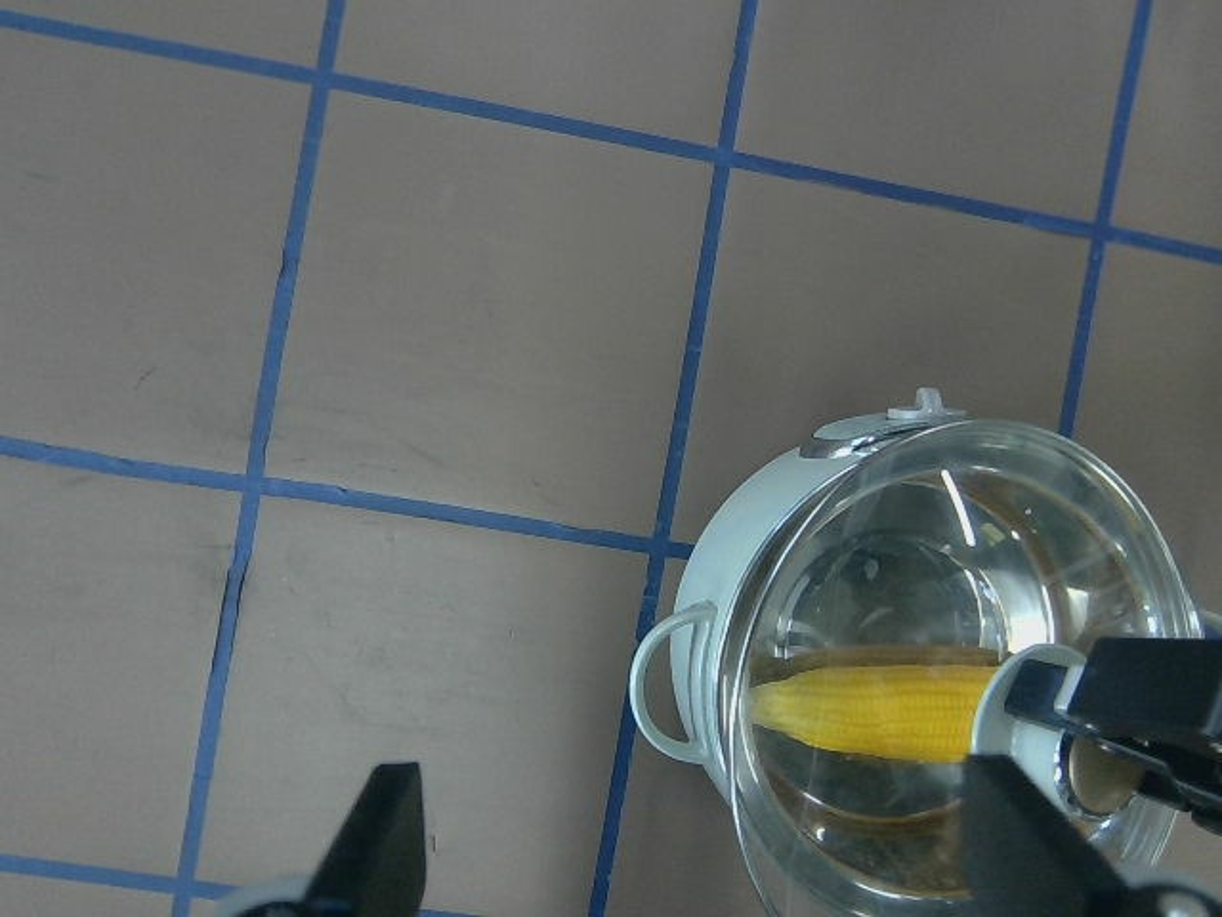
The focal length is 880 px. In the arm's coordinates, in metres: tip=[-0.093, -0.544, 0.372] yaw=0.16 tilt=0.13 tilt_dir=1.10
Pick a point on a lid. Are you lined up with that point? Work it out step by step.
Lid: pixel (974, 543)
Where the gripper would land: (589, 558)
Error right in the image: about 0.212 m
Error up in the image: about 0.009 m
Image right, in the arm's axes = (cos(yaw), sin(yaw)) = (cos(0.16), sin(0.16)) = (0.987, 0.159)
Image up, in the arm's axes = (-sin(yaw), cos(yaw)) = (-0.159, 0.987)
Move = error right * image right + error up * image up = 0.212 * (0.987, 0.159) + 0.009 * (-0.159, 0.987) = (0.208, 0.043) m
New position = tip + move = (-0.093, -0.544) + (0.208, 0.043) = (0.115, -0.501) m
Distance to move = sqrt(0.208^2 + 0.043^2) = 0.212 m
Lined up (within 0.02 m)? 0.212 >= 0.02, so no
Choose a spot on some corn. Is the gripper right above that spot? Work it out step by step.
Corn: pixel (884, 711)
Where the gripper would land: (589, 558)
Error right in the image: about 0.146 m
Error up in the image: about -0.071 m
Image right, in the arm's axes = (cos(yaw), sin(yaw)) = (cos(0.16), sin(0.16)) = (0.987, 0.159)
Image up, in the arm's axes = (-sin(yaw), cos(yaw)) = (-0.159, 0.987)
Move = error right * image right + error up * image up = 0.146 * (0.987, 0.159) + (-0.071) * (-0.159, 0.987) = (0.155, -0.047) m
New position = tip + move = (-0.093, -0.544) + (0.155, -0.047) = (0.062, -0.591) m
Distance to move = sqrt(0.155^2 + (-0.047)^2) = 0.162 m
Lined up (within 0.02 m)? 0.162 >= 0.02, so no
